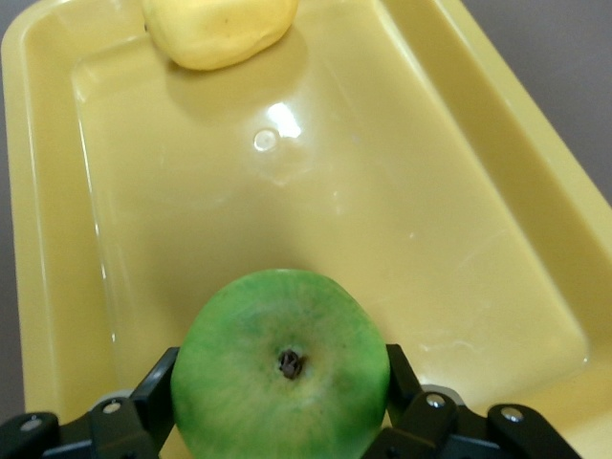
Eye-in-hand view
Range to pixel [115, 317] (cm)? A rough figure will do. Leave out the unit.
19
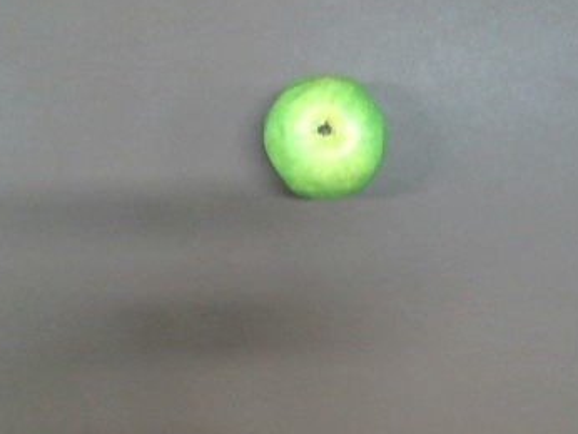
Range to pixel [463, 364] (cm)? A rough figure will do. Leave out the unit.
46
